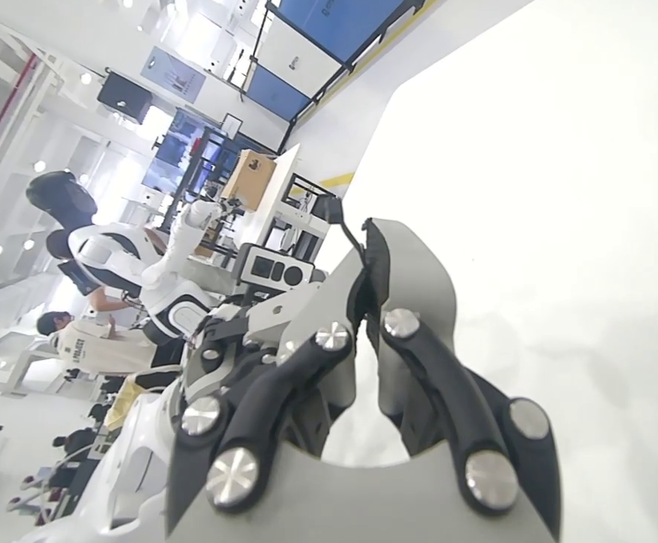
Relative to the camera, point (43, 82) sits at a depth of 5.08 metres.
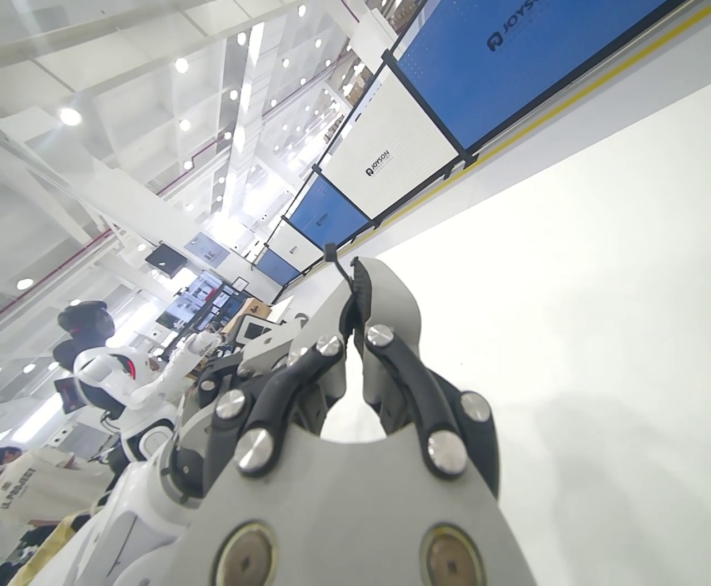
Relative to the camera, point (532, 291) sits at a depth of 0.26 metres.
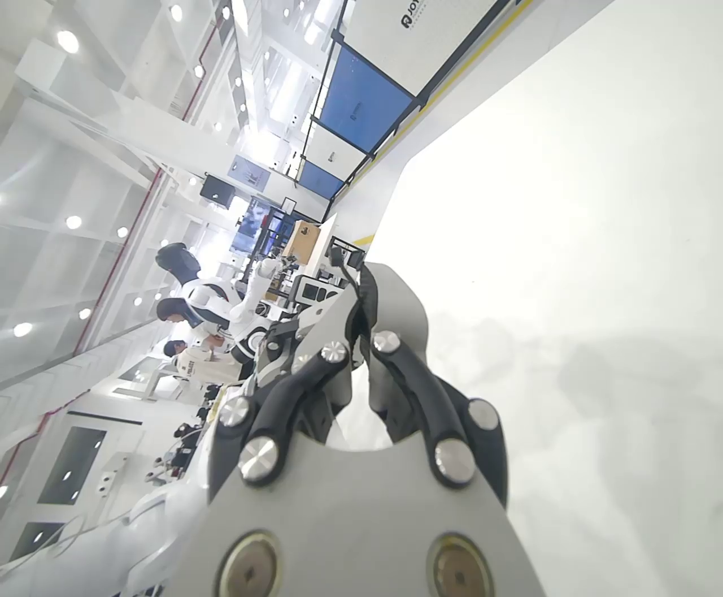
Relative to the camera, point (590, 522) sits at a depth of 0.14 metres.
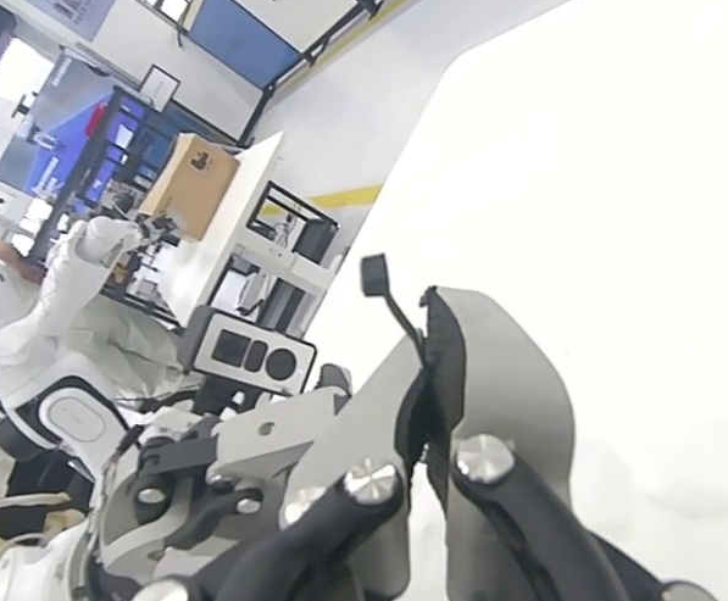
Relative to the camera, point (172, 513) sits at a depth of 0.20 metres.
